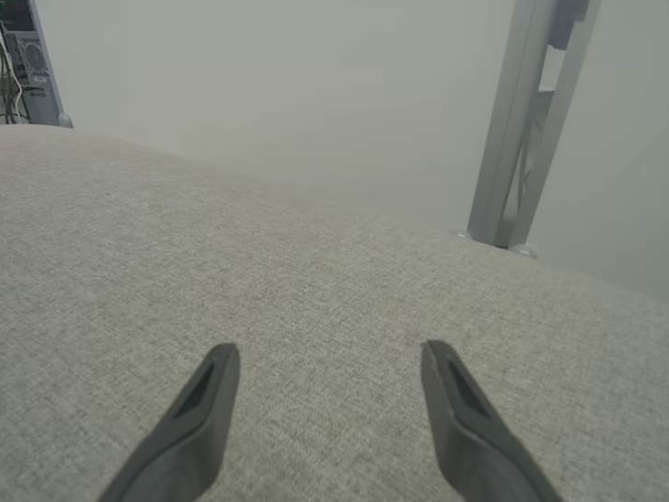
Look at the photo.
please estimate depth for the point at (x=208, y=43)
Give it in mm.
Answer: 697 mm.
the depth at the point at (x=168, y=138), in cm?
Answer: 84.0 cm.
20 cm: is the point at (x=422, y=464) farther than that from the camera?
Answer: No.
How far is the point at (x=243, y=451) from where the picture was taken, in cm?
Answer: 11.1 cm.
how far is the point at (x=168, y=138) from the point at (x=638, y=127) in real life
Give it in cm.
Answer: 71.2 cm.
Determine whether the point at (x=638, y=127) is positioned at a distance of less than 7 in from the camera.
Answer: No.
